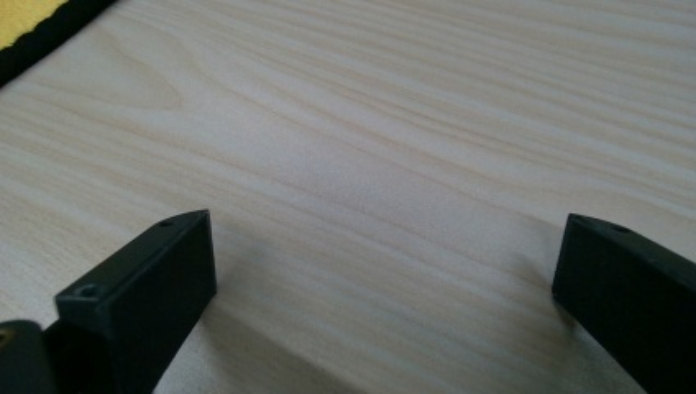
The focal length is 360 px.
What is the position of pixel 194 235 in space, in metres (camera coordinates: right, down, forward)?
(-0.030, 0.007, 0.071)

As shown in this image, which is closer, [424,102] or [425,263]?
[425,263]

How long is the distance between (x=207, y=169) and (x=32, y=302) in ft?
0.190

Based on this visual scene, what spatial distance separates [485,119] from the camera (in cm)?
12.5

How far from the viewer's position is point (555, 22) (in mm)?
149

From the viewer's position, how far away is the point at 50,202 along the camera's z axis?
0.358 feet

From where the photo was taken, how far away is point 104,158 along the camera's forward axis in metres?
0.116

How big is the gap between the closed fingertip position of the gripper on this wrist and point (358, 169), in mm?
18

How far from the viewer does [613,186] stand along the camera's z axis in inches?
4.44

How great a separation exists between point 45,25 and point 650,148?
0.231 meters

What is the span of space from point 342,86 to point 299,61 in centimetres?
2.1

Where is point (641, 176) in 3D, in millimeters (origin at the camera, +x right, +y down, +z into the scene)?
(96, -7, 115)

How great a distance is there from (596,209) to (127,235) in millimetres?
142

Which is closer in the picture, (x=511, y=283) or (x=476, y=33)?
(x=511, y=283)

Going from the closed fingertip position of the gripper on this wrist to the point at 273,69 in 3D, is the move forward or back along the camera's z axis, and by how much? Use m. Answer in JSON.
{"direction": "forward", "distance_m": 0.023}

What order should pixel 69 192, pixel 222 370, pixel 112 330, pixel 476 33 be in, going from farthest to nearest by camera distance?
pixel 476 33
pixel 69 192
pixel 222 370
pixel 112 330

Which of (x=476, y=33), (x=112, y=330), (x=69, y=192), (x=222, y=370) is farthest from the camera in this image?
(x=476, y=33)

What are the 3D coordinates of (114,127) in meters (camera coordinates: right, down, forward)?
(-0.080, -0.024, 0.122)

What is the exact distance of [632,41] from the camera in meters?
0.144

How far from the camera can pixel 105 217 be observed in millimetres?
107

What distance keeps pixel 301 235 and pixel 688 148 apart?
133 mm

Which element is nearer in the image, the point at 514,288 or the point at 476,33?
the point at 514,288

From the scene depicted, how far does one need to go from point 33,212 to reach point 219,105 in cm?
6.5

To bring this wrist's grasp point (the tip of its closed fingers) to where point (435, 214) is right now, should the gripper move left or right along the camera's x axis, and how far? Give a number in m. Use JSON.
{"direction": "right", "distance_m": 0.018}

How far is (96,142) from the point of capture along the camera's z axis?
0.120 m

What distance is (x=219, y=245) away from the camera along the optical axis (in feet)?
0.339

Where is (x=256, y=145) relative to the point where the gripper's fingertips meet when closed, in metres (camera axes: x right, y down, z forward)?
(-0.039, -0.026, 0.007)
